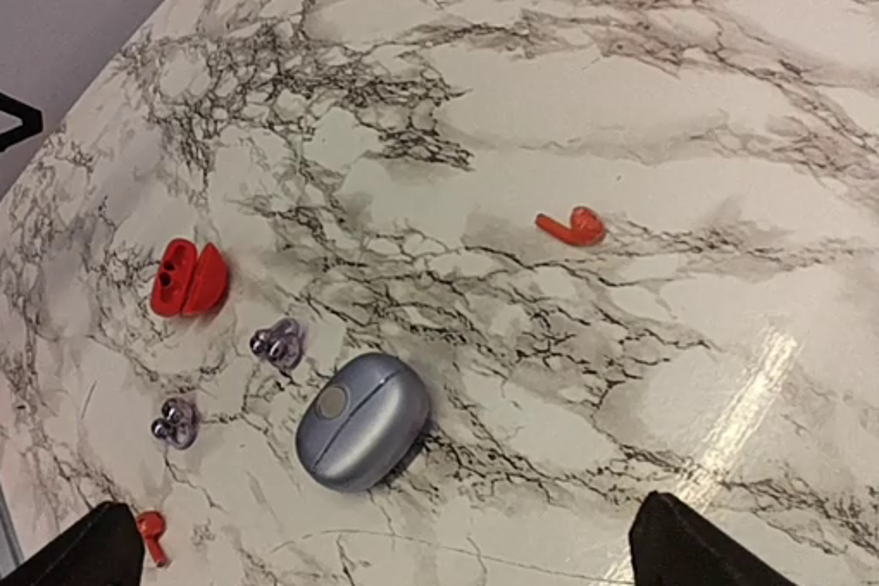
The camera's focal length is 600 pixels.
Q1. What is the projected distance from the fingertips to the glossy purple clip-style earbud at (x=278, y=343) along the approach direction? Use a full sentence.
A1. Depth-wise, along the approach, the glossy purple clip-style earbud at (x=278, y=343) lies in front of the fingers by 18.8 centimetres.

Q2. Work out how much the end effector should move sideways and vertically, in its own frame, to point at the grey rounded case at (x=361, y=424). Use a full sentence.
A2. To line the gripper up with the grey rounded case at (x=361, y=424) in its own frame, it should move 1.0 centimetres left and 8.0 centimetres down.

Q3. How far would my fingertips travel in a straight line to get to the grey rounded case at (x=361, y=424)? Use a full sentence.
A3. The Euclidean distance from the gripper fingertips to the grey rounded case at (x=361, y=424) is 14.0 centimetres.

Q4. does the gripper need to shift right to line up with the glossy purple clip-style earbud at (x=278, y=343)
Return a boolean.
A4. false

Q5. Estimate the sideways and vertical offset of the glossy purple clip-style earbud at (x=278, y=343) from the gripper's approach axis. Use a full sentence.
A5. The sideways and vertical offset from the gripper's axis to the glossy purple clip-style earbud at (x=278, y=343) is 5.5 centimetres left and 9.3 centimetres down.

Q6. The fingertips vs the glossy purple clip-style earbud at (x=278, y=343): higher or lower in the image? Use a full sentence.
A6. The fingertips are lower in the image.

